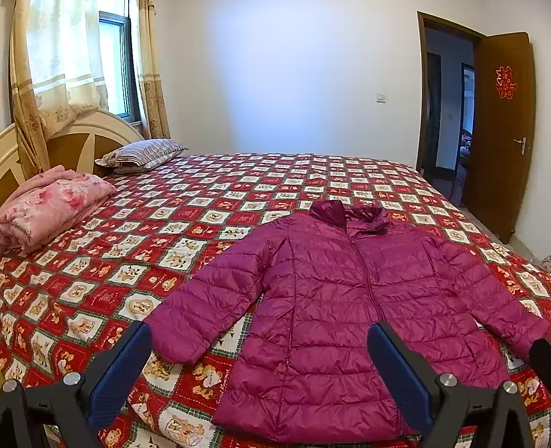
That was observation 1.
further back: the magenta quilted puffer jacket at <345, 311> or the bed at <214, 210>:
bed
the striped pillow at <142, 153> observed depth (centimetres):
140
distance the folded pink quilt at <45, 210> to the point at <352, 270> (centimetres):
98
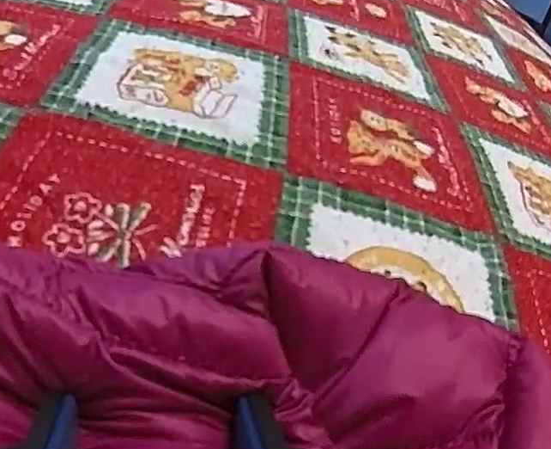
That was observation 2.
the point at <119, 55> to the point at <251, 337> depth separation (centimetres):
11
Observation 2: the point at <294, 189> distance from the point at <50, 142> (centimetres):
9
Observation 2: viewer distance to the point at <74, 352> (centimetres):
10
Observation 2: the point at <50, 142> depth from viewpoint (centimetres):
17
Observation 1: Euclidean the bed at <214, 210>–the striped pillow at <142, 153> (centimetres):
91
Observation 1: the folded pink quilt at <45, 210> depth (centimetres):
64
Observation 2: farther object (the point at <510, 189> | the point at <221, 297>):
point at <510, 189>
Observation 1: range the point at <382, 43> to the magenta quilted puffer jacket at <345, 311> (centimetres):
256
